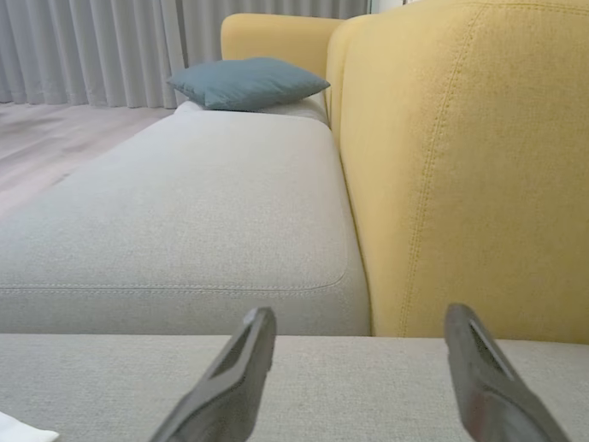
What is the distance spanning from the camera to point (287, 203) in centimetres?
72.0

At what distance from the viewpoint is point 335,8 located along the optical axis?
10.941ft

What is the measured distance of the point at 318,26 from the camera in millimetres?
2582

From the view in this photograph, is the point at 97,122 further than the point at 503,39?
Yes

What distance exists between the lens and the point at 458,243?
42.5cm

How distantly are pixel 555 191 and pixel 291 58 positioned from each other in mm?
2409

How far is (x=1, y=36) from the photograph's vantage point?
139.29 inches

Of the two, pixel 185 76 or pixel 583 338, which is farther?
pixel 185 76

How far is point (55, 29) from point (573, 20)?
3.869 meters

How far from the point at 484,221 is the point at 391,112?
0.608 feet

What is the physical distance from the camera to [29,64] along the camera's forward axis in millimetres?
3605

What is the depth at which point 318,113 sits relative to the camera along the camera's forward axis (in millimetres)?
1688

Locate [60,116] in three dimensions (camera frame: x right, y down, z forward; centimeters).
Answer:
(-159.3, -69.6, 324.4)

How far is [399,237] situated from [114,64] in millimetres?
3608

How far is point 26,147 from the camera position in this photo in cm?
246.9

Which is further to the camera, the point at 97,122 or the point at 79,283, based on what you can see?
the point at 97,122

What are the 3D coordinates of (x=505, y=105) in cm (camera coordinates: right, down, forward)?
(18.9, -10.4, 37.4)
